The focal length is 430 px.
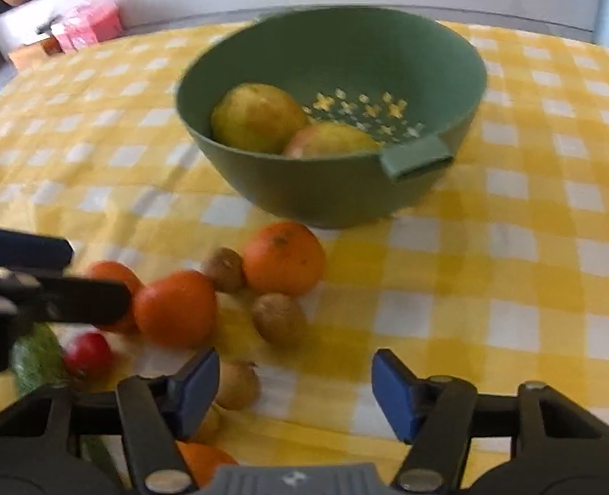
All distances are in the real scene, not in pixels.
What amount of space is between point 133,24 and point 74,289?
6.606 feet

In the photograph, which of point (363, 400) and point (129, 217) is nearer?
point (363, 400)

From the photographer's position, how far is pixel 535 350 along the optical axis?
20.0cm

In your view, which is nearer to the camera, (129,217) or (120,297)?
(120,297)

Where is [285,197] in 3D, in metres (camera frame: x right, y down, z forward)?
(-0.010, -0.027, 0.227)

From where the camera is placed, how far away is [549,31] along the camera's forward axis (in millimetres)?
1252

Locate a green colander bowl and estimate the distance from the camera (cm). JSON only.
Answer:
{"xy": [463, 59], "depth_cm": 25.4}

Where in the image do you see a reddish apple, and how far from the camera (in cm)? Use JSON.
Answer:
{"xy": [331, 139], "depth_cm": 23.1}

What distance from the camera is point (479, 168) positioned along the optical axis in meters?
0.286

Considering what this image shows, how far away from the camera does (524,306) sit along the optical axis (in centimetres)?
21.7

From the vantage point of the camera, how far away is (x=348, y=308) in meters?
0.232

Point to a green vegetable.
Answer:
(35,363)

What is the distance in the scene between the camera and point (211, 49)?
0.287 metres

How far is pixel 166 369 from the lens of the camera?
223mm

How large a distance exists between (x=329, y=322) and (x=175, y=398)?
0.474 feet

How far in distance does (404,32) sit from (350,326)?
22.2 centimetres

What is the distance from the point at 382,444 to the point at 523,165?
0.220m

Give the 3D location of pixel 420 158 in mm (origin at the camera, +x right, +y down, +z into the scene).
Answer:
(51, -39, 183)

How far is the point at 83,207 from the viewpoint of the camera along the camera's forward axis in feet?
1.043

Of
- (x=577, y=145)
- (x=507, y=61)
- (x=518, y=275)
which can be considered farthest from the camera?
(x=507, y=61)

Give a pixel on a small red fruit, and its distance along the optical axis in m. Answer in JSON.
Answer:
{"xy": [88, 354], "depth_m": 0.211}

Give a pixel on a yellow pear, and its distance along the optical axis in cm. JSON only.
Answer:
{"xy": [256, 116], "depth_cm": 25.6}
